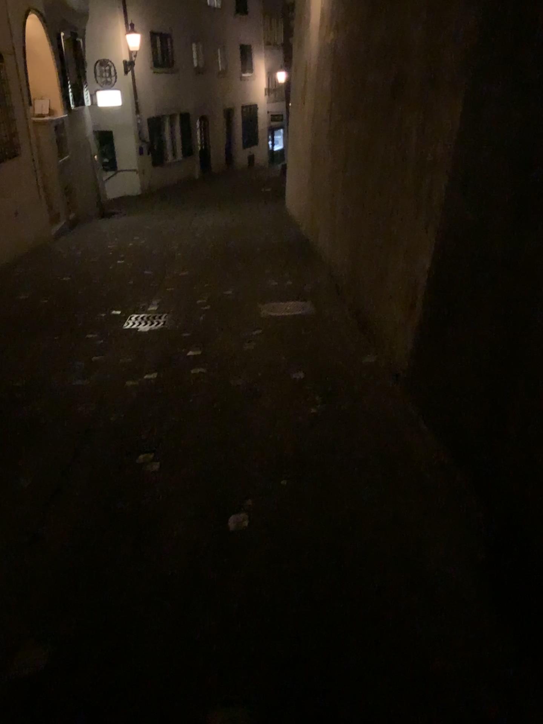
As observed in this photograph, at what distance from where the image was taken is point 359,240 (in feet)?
15.3

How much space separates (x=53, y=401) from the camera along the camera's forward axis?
3586 mm

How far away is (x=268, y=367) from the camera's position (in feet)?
13.0

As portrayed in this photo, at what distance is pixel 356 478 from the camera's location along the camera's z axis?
8.45 ft

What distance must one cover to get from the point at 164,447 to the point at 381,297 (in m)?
1.80

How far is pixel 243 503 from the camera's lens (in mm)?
2441

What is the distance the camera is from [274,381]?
12.2ft

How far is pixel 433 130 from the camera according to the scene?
2789 mm

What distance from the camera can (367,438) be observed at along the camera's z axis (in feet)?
9.58

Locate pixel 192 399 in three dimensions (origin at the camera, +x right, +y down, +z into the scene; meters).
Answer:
(-0.46, 0.26, 3.55)

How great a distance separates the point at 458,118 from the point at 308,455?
1.57m

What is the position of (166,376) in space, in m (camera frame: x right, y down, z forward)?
(-0.68, 0.14, 3.93)

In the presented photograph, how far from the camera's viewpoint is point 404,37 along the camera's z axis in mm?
3279

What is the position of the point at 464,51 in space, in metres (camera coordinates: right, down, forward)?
(0.75, -1.18, 2.33)
